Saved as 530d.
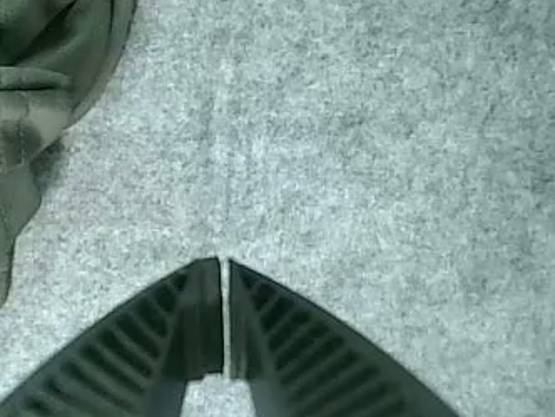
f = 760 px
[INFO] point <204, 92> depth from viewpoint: 8.0 inches
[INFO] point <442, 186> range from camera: 8.6 inches
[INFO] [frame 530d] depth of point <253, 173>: 8.4 inches
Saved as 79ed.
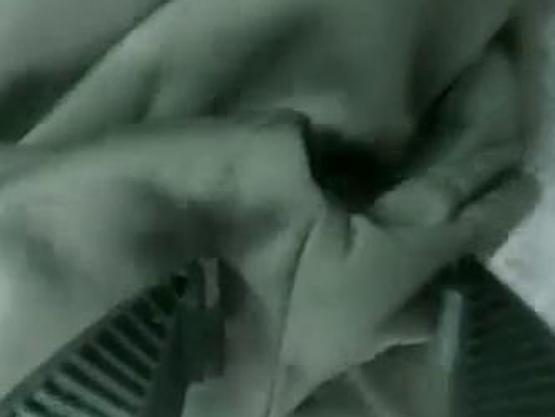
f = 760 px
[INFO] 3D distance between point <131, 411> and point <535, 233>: 2.9 inches
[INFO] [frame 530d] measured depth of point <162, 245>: 8.7 inches
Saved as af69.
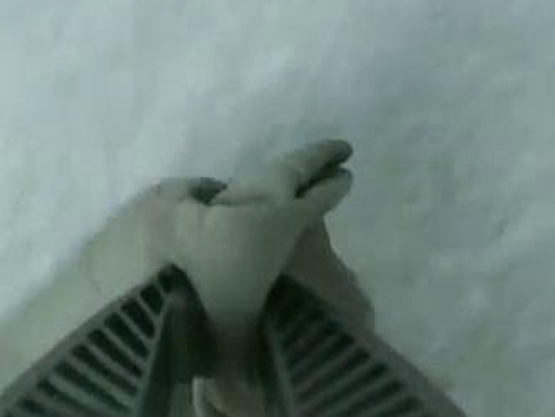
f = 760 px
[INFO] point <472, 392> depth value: 12.1 inches
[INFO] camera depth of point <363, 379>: 4.1 inches
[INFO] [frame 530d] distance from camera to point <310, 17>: 7.7 inches
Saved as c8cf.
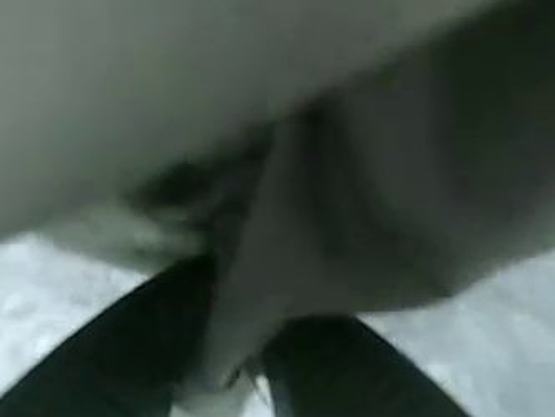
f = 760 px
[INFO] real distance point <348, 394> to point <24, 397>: 1.6 inches
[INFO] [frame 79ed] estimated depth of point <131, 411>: 3.8 inches
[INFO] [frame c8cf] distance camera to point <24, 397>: 3.8 inches
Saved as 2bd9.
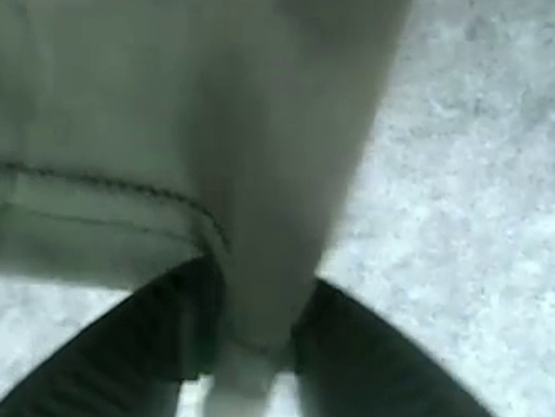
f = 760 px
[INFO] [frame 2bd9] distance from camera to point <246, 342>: 5.1 inches
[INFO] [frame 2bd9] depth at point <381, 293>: 6.9 inches
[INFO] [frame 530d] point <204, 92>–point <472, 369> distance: 4.9 inches
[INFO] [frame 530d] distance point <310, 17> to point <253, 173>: 1.8 inches
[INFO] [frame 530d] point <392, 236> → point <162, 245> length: 2.6 inches
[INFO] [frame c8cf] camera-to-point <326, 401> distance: 4.0 inches
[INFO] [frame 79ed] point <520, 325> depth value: 4.2 inches
